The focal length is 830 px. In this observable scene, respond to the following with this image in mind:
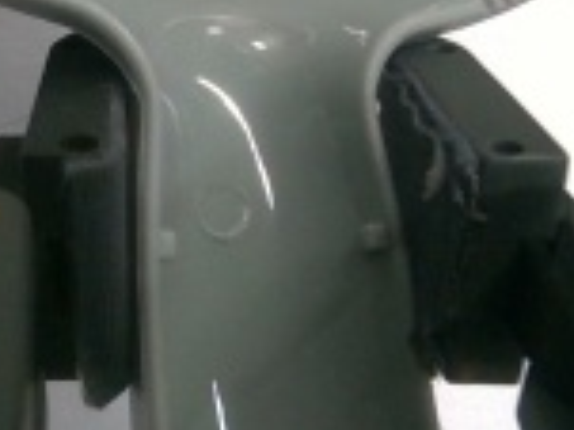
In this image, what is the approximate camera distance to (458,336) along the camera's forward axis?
3.44 inches

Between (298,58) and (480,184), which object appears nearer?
(480,184)

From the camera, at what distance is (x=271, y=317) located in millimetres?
89

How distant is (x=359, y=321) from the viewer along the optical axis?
90mm

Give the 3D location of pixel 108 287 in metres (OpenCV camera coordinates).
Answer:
(-0.018, 0.007, 0.081)

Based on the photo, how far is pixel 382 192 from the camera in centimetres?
9.5

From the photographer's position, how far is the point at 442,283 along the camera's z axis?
8.6 centimetres

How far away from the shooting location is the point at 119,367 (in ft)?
0.276

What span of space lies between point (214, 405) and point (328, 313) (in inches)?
0.62

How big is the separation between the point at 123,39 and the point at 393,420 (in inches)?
1.94

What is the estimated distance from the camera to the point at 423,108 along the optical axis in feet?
0.298

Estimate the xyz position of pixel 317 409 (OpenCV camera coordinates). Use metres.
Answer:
(0.003, 0.020, 0.086)

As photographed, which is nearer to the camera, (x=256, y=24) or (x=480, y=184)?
(x=480, y=184)

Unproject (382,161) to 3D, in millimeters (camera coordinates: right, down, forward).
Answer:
(11, -6, 96)

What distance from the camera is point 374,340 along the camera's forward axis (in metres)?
0.090

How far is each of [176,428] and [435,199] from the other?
0.035 meters

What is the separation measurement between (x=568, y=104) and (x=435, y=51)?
155 millimetres

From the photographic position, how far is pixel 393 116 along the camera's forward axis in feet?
0.318
